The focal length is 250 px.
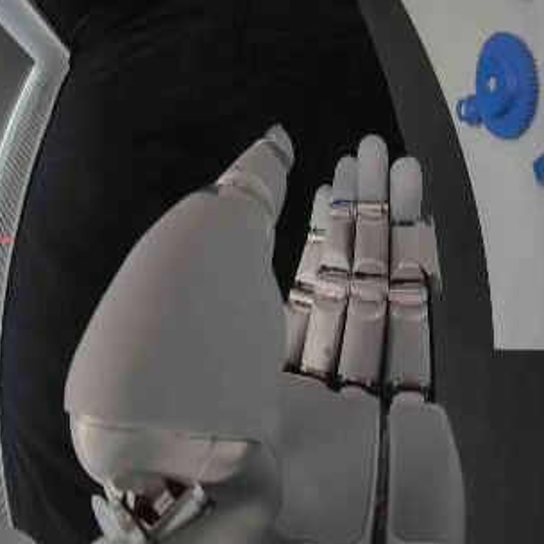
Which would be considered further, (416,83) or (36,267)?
(36,267)

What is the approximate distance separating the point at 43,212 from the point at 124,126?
56.6 centimetres

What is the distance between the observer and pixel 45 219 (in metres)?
0.83

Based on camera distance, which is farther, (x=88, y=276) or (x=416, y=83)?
(x=88, y=276)

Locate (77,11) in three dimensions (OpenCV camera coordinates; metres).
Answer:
(-1.236, -1.301, 0.841)

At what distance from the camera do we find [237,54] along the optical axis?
2.582ft

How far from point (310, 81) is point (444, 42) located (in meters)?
0.63

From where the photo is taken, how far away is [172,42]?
2.874 ft

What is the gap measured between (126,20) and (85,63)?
1.176ft

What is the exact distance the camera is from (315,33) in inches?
29.04

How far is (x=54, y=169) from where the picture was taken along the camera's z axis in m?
0.88

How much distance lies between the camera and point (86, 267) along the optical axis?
0.74m

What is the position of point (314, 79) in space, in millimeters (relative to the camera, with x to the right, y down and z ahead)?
(152, -511, 703)

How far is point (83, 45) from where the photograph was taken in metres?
1.04

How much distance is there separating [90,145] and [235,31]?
787 mm

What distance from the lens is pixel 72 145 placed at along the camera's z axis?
2.893ft

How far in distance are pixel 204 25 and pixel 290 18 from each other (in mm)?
415

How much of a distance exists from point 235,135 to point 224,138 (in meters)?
0.04

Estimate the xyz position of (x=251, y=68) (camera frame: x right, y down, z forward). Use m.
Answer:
(-0.068, -0.597, 0.762)

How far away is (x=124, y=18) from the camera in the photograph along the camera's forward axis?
1000 millimetres

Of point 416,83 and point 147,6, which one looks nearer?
point 416,83
